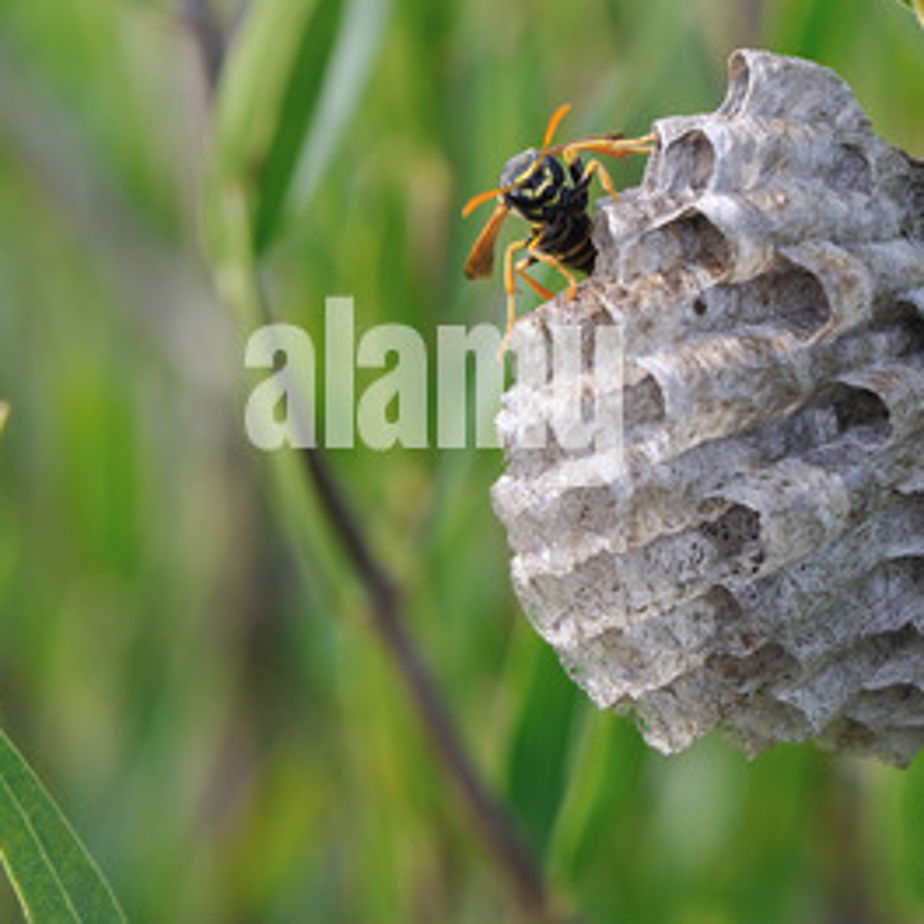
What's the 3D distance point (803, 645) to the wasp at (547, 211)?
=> approximately 39 millimeters
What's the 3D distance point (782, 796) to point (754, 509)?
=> approximately 112 millimeters
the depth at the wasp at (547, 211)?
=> approximately 206 millimeters
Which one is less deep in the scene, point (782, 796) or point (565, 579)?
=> point (565, 579)
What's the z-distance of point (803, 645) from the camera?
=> approximately 188 millimeters
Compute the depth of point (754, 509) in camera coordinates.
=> approximately 184 millimeters
